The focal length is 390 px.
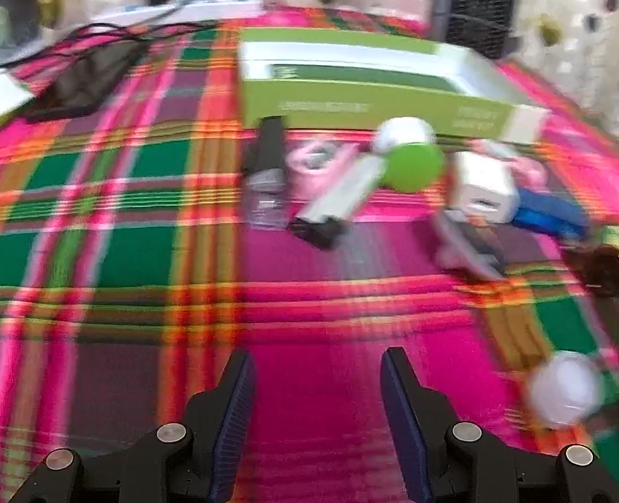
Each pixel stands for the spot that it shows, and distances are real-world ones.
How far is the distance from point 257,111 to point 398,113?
9.4 centimetres

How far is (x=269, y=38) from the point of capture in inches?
12.65

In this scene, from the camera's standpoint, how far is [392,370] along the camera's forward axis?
10.2 cm

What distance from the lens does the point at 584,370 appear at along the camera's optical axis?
0.117 metres

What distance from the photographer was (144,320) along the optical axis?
13.8 cm

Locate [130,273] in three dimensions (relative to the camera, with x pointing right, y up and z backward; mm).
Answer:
(-77, -9, -153)

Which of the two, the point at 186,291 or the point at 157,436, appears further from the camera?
the point at 186,291

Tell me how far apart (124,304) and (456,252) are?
13.9 centimetres

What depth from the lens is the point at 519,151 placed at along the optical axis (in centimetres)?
26.9

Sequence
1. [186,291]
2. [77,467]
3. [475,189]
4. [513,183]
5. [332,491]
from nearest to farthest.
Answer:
[77,467]
[332,491]
[186,291]
[475,189]
[513,183]

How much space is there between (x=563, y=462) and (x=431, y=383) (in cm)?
7.2

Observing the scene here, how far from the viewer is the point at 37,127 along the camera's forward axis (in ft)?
0.780

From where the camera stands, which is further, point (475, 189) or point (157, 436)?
point (475, 189)

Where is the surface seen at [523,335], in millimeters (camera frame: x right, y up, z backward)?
(94, -36, -148)

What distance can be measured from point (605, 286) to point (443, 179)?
0.380 ft

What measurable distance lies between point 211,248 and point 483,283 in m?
0.126

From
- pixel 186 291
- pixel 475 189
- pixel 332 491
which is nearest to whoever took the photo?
pixel 332 491

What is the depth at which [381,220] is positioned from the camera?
0.624 feet

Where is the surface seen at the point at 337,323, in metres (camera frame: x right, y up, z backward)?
(0.011, -0.027, -0.146)

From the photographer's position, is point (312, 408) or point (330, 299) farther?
point (330, 299)

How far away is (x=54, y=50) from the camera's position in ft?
1.290

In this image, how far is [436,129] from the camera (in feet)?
0.853

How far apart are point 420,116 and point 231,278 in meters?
0.179
